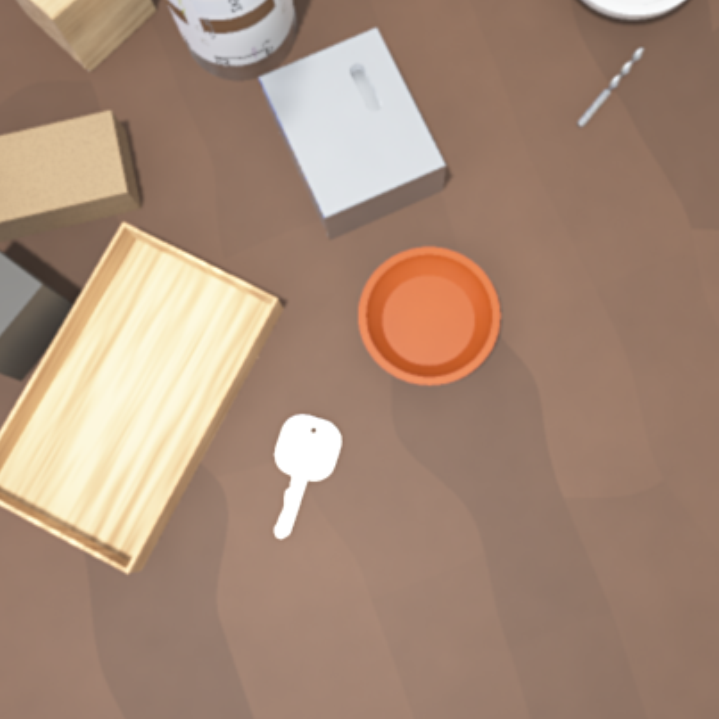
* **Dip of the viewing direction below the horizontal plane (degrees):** 79 degrees
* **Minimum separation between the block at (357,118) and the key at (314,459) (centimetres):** 8.8 centimetres
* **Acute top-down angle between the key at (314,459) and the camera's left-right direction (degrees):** 72 degrees
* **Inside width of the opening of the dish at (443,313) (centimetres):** 5.9 centimetres
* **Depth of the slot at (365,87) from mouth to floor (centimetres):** 0.6 centimetres
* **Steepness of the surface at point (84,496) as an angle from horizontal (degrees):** 0 degrees
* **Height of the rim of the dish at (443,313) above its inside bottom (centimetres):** 1.0 centimetres
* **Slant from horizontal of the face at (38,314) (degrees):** 90 degrees
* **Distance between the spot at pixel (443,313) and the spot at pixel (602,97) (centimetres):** 13.8 centimetres
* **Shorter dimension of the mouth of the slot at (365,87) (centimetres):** 0.7 centimetres
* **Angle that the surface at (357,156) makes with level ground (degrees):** 0 degrees
